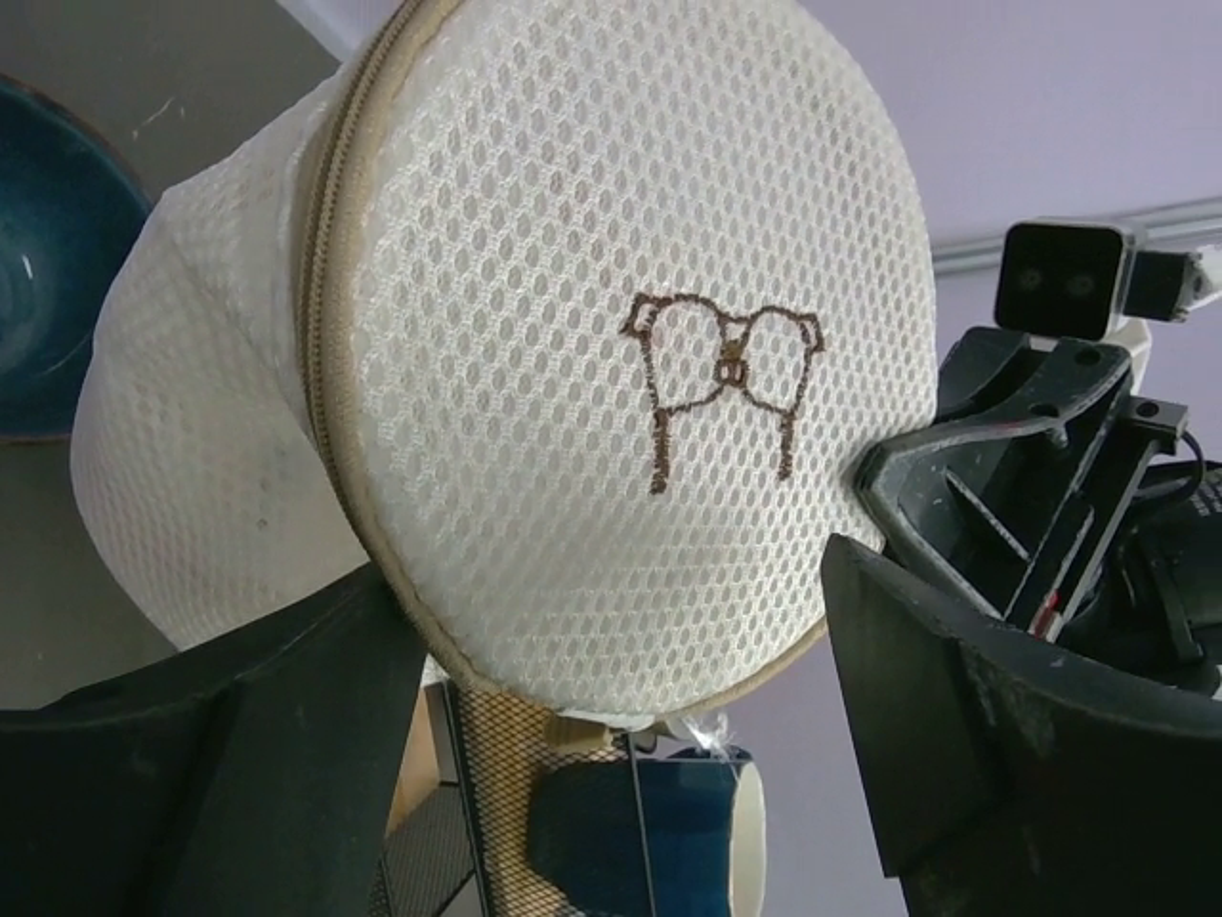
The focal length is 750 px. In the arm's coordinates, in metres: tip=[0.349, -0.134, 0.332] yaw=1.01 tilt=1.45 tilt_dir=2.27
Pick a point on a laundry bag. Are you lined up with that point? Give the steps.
Laundry bag: pixel (545, 323)
Where the gripper would land if lowered straight down: (625, 555)
Gap right in the picture: about -0.039 m
Gap up in the picture: about 0.031 m
Picture right, in the arm's axes = (cos(yaw), sin(yaw)) = (cos(1.01), sin(1.01)) = (0.532, 0.847)
Picture up, in the arm's axes = (-sin(yaw), cos(yaw)) = (-0.847, 0.532)
Move = gap right * picture right + gap up * picture up = -0.039 * (0.532, 0.847) + 0.031 * (-0.847, 0.532) = (-0.047, -0.017) m
Target = tip + move = (0.349, -0.134) + (-0.047, -0.017) = (0.302, -0.151) m
Length of the move = sqrt((-0.047)^2 + (-0.017)^2) = 0.050 m
Lined up (within 0.02 m)? 0.050 >= 0.02, so no
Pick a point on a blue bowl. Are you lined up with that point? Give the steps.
Blue bowl: pixel (73, 209)
Where the gripper would land if lowered straight down: (625, 555)
Gap right in the picture: about 0.018 m (measured parallel to the ground, though from here the point appears left of the landing spot)
Gap up in the picture: about 0.182 m
Picture right, in the arm's axes = (cos(yaw), sin(yaw)) = (cos(1.01), sin(1.01)) = (0.532, 0.847)
Picture up, in the arm's axes = (-sin(yaw), cos(yaw)) = (-0.847, 0.532)
Move = gap right * picture right + gap up * picture up = 0.018 * (0.532, 0.847) + 0.182 * (-0.847, 0.532) = (-0.145, 0.112) m
Target = tip + move = (0.349, -0.134) + (-0.145, 0.112) = (0.204, -0.022) m
Length of the move = sqrt((-0.145)^2 + 0.112^2) = 0.183 m
Lined up (within 0.02 m)? 0.183 >= 0.02, so no
